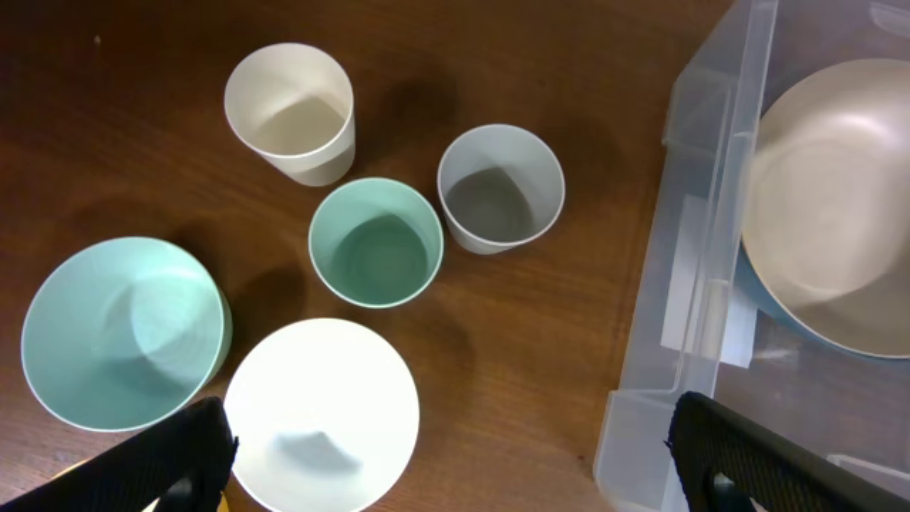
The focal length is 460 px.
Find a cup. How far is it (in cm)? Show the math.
Pixel: (289, 93)
Edges: (264, 157), (334, 59)
Apparent span = √((334 - 264)² + (157 - 59)²) = 120 px
Real span ≈ 8.4 cm
Distance = focal length · real span / apparent span = 460 · 8.4 / 120 = 32.2 cm
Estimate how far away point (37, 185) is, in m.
0.346
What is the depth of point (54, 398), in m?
0.280
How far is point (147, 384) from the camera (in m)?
0.321
